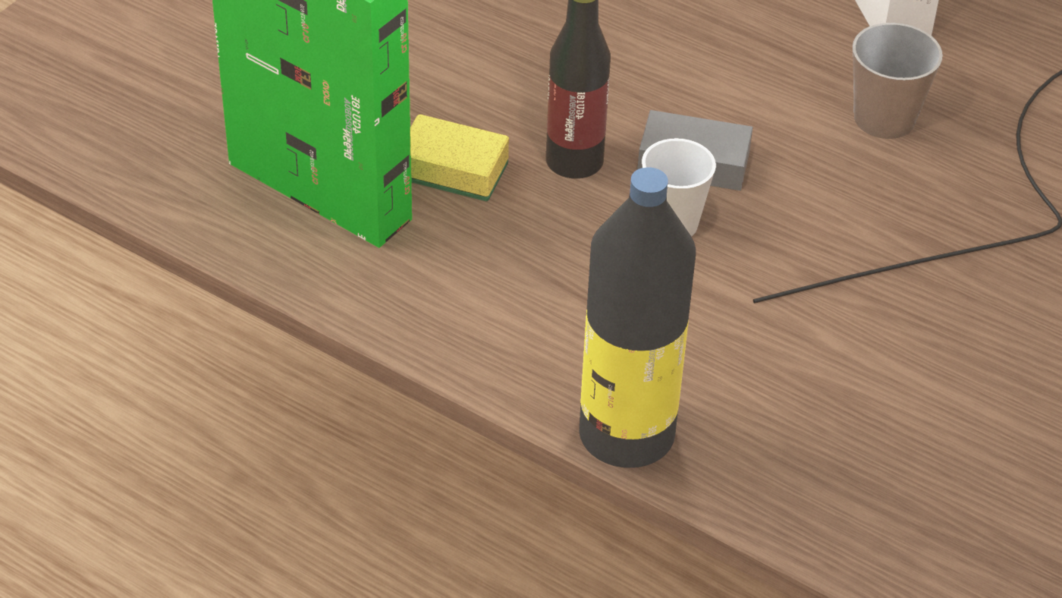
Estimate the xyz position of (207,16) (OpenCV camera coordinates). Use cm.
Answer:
(-35.6, -31.1, 234.5)

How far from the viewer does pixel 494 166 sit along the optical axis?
7.010 feet

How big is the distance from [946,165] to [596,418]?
548 millimetres

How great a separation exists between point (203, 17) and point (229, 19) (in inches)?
12.86

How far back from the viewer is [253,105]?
2088 mm

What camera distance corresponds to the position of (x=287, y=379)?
288.5cm

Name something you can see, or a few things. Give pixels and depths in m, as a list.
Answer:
- bottle (636, 327): 1.783 m

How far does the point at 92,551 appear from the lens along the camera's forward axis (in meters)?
2.68

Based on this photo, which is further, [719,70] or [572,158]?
[719,70]

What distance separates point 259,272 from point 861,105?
64.8cm

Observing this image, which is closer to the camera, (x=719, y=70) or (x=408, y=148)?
(x=408, y=148)

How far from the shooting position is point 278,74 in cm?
203.3

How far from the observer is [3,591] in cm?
263.1

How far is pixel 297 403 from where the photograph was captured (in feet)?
9.37

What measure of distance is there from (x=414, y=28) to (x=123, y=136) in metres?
0.35

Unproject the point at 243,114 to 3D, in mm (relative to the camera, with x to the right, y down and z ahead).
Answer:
(-284, -182, 2109)

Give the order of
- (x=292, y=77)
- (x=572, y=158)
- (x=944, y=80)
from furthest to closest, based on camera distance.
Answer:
(x=944, y=80) → (x=572, y=158) → (x=292, y=77)

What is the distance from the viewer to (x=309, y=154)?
81.83 inches
